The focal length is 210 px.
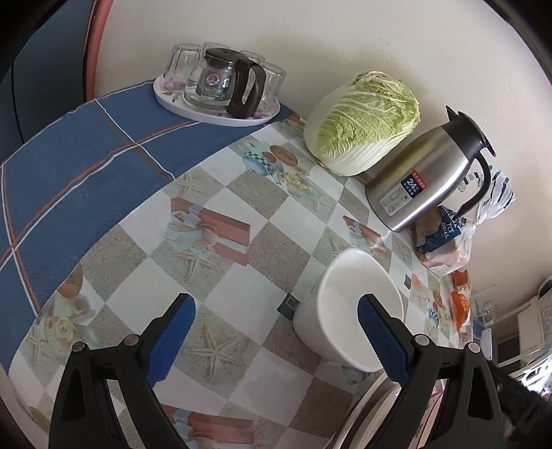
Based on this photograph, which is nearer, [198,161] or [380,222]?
[198,161]

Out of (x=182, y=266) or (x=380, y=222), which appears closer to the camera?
(x=182, y=266)

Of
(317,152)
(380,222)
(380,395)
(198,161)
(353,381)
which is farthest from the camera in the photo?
(380,222)

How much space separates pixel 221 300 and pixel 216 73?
0.332 m

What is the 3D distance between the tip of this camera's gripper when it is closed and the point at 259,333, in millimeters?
75

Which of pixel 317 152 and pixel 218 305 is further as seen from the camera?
pixel 317 152

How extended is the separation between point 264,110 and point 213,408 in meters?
0.461

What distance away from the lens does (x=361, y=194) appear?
15.18 inches

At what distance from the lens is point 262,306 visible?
0.196 meters

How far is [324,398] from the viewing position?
0.169 metres

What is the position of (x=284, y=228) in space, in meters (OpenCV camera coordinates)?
(0.011, -0.010, 0.255)

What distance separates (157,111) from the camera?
26.5cm

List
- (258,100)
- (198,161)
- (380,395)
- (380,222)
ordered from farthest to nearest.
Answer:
(380,222)
(258,100)
(198,161)
(380,395)

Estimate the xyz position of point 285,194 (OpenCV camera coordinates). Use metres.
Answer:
(0.015, -0.058, 0.285)

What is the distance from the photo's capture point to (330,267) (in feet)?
0.564

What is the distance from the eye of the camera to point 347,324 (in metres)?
0.225

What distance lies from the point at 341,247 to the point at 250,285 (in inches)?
5.68

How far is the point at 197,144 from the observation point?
0.858ft

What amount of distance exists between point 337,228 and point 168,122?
1.004 ft

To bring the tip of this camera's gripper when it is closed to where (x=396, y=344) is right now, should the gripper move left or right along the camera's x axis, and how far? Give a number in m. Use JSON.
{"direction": "right", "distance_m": 0.050}

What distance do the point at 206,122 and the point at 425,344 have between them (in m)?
0.368

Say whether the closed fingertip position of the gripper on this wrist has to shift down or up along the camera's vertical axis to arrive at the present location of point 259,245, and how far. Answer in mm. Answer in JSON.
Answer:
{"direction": "up", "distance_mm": 26}

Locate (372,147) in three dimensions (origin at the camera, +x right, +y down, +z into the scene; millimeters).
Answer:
(152, -140, 284)

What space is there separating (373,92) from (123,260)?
0.369 metres

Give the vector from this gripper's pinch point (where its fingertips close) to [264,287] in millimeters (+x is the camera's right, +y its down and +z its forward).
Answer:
(-10, 15, 76)

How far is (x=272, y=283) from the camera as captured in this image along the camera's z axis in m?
0.212

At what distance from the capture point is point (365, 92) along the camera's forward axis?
233 mm
